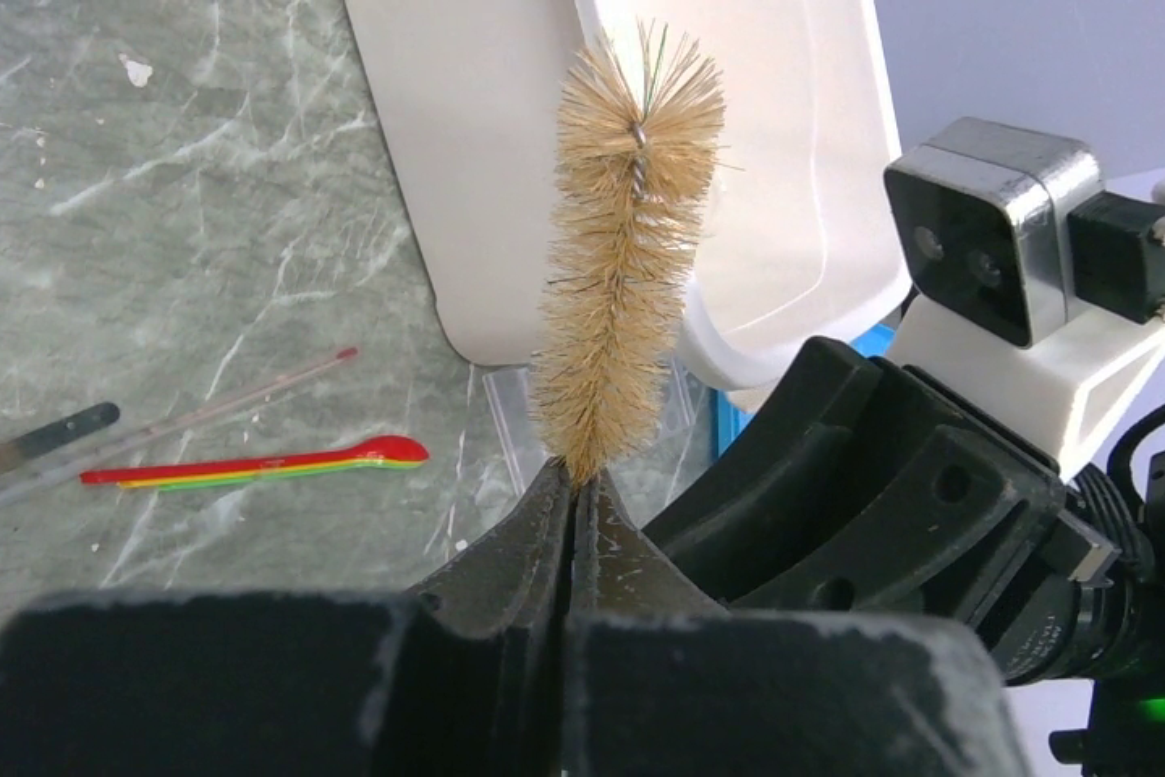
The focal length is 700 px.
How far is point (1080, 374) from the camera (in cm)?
14.6
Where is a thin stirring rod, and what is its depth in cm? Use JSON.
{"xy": [55, 468], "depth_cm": 25.2}
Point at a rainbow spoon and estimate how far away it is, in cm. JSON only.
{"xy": [390, 452], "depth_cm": 34.5}
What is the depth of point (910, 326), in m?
0.18
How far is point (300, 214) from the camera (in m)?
0.33
